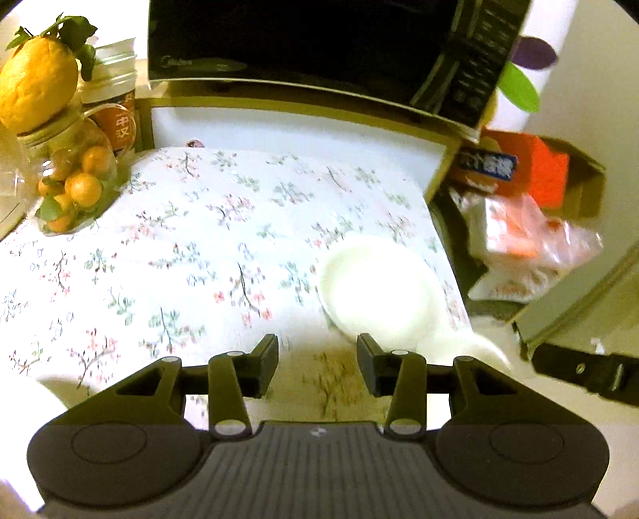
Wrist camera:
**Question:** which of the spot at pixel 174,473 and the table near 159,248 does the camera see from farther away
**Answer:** The table near 159,248.

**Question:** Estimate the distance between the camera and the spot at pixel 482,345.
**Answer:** 0.221 m.

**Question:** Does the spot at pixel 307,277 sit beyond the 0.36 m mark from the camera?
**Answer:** No.

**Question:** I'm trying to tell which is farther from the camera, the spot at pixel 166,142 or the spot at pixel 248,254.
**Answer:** The spot at pixel 166,142.

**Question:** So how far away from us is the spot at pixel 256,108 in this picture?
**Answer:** 0.355 m.

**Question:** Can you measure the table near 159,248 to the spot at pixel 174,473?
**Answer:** 0.260 m.

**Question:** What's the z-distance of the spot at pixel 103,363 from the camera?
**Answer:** 0.183 m.

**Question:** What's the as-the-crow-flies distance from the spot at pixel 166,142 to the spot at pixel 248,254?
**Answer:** 0.256 m.

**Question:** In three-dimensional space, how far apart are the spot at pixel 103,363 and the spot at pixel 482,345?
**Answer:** 0.315 m.

